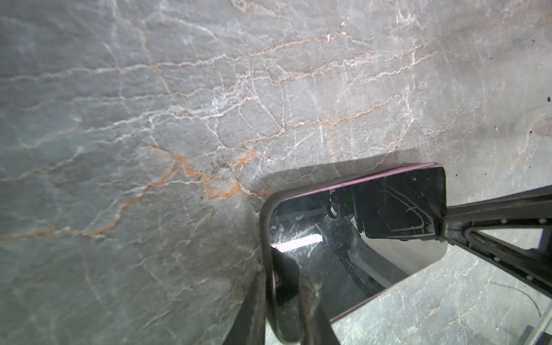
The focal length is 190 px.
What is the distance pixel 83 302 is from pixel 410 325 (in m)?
0.21

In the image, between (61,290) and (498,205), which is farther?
(498,205)

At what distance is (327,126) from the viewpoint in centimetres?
11.8

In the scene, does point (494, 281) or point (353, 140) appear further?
point (494, 281)

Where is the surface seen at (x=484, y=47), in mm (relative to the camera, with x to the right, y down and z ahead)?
(229, -130, 218)

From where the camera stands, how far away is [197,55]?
0.09 meters

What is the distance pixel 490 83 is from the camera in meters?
0.23

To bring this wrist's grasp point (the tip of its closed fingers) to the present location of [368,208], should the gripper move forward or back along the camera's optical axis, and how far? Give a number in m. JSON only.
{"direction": "forward", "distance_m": 0.021}

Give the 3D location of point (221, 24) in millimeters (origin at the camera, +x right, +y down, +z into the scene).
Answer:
(-29, -63, 90)

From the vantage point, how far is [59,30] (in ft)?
0.22

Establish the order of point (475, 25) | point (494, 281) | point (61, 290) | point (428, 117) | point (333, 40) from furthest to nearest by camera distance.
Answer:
1. point (494, 281)
2. point (475, 25)
3. point (428, 117)
4. point (333, 40)
5. point (61, 290)

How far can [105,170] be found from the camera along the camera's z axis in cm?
7.2

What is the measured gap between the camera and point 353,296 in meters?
0.11

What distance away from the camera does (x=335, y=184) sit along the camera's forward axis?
105 mm

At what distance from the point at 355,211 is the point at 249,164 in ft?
0.21

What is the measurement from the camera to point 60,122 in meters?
0.07

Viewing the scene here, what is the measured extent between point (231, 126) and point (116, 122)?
0.142ft

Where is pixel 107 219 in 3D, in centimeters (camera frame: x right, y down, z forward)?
(-6.6, 1.7, 7.2)

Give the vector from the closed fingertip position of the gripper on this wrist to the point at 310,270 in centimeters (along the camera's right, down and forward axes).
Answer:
(1.5, -0.3, 0.4)

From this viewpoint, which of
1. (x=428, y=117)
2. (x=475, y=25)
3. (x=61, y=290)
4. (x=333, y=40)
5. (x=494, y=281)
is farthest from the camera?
(x=494, y=281)

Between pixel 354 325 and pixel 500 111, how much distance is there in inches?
11.83

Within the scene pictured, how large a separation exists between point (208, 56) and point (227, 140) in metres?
0.04

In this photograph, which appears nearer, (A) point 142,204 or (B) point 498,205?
(A) point 142,204

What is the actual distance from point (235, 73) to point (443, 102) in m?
0.19

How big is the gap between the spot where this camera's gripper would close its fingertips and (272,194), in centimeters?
4.0

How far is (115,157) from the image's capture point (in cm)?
7.3

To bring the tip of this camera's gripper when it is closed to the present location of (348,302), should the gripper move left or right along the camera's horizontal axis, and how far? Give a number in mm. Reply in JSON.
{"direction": "right", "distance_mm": 39}
